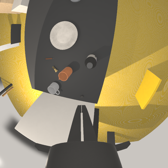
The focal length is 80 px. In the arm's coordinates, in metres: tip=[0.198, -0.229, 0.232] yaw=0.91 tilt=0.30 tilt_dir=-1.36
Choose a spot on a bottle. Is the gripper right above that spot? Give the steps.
Bottle: at (91, 61)
Where the gripper would land: (91, 67)
Gap right in the picture ≈ -0.004 m
Gap up in the picture ≈ 0.026 m
Picture right, in the arm's axes = (cos(yaw), sin(yaw)) = (cos(0.91), sin(0.91)) = (0.614, 0.790)
Picture up, in the arm's axes = (-sin(yaw), cos(yaw)) = (-0.790, 0.614)
Move = gap right · picture right + gap up · picture up = -0.004 · (0.614, 0.790) + 0.026 · (-0.790, 0.614) = (-0.023, 0.013) m
Goal = tip + move = (0.198, -0.229) + (-0.023, 0.013) = (0.175, -0.216) m
Length of the move = √((-0.023)² + 0.013²) = 0.026 m
Lined up (within 0.02 m)? 0.026 ≥ 0.02, so no
